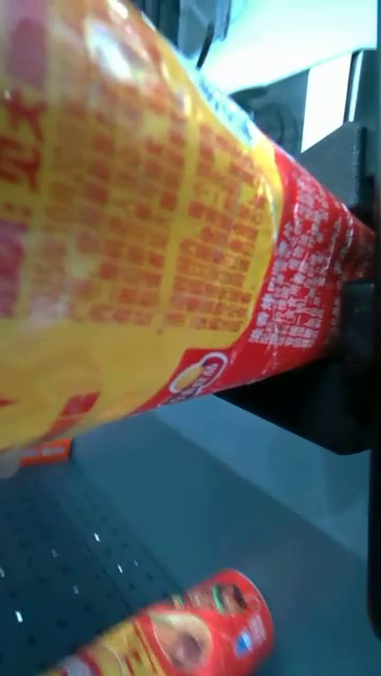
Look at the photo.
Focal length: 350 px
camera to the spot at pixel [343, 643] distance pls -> Around 24.7 centimetres.
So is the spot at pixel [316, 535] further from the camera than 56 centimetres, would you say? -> No.
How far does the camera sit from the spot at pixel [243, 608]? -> Around 26.5 centimetres.
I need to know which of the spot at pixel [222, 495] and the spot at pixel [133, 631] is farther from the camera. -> The spot at pixel [222, 495].
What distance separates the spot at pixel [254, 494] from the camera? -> Around 31.5 centimetres.
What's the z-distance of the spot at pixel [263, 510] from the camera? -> Around 30.7 centimetres.
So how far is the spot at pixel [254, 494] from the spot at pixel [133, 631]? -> Around 14.1 centimetres.
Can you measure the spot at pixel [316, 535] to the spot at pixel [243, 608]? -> Around 8.1 centimetres.
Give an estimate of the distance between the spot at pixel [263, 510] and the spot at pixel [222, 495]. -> Around 4.8 centimetres.
